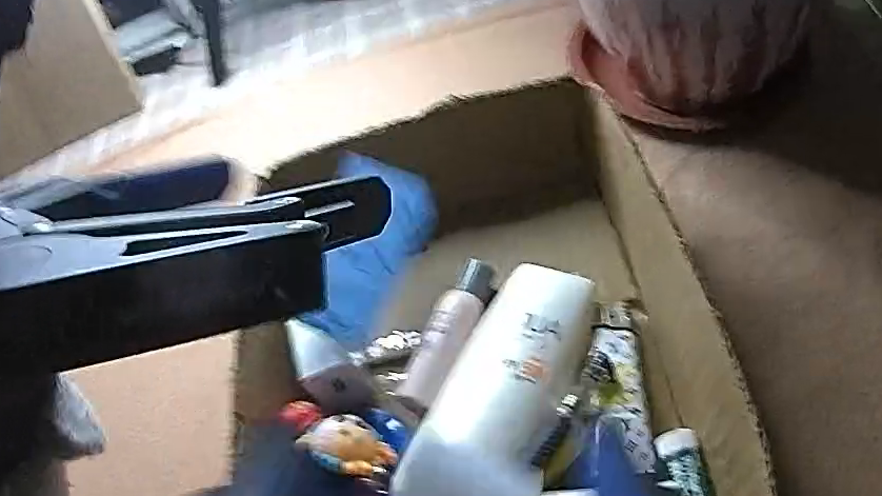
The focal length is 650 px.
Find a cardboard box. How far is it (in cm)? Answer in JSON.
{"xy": [535, 173], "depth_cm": 32.5}
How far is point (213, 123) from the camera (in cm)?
46.8
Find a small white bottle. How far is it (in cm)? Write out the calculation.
Pixel: (459, 305)
Opposite edges: (406, 402), (485, 262)
Size in pixels = sqrt((485 - 406)^2 + (402 - 262)^2) = 161 px
Real size: about 7.2 cm
Depth = focal length * real size / size in pixels = 650 * 7.2 / 161 = 29.1 cm
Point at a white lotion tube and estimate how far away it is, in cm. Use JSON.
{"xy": [465, 481], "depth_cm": 21.9}
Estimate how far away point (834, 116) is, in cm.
31.5
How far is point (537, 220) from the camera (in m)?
0.32
